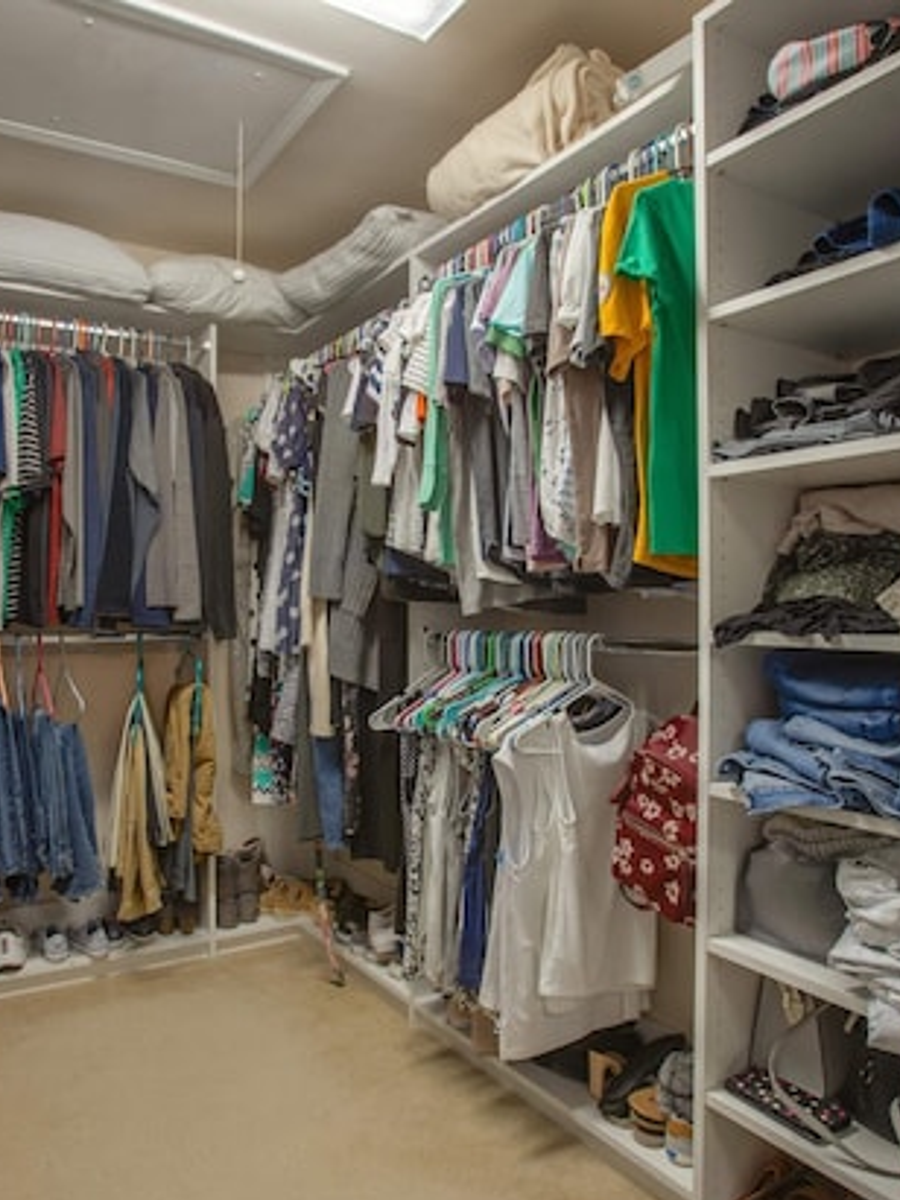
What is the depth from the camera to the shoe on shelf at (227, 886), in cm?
310.4
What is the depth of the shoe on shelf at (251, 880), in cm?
312.1
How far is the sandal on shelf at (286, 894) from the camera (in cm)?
326.6
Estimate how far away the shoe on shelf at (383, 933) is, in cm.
272.1
